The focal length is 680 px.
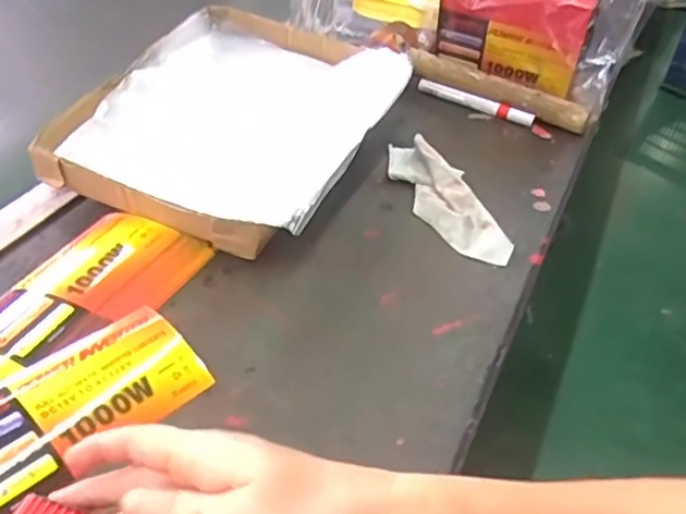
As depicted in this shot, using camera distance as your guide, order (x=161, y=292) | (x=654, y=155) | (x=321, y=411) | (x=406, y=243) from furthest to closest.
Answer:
(x=654, y=155), (x=406, y=243), (x=161, y=292), (x=321, y=411)

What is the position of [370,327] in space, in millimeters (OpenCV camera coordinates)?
(22, 55, 528)

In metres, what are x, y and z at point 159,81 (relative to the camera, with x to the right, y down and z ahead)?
(-0.185, -0.177, 0.683)

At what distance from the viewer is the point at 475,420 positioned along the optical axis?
0.465 meters

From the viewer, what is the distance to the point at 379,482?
308 millimetres

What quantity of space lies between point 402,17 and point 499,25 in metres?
0.148

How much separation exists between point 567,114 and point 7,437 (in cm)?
62.2

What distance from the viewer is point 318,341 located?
50.9 cm

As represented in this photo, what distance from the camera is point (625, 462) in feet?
4.258

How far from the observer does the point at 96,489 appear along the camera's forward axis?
1.109 ft

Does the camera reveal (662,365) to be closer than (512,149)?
No

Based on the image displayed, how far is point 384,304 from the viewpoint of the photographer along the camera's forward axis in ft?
1.784

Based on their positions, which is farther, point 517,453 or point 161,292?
point 517,453

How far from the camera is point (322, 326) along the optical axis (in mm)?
521

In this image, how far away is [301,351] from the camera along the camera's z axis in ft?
1.646

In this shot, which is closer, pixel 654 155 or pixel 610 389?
pixel 610 389

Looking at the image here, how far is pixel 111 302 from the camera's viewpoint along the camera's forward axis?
19.69 inches

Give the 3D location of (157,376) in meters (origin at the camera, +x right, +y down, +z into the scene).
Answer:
(-0.126, 0.081, 0.460)

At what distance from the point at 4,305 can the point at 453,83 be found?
530 mm

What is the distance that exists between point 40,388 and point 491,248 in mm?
370

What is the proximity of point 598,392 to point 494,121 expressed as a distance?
840 millimetres

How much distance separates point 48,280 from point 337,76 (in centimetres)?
37.4

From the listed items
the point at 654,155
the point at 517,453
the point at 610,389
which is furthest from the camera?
the point at 654,155
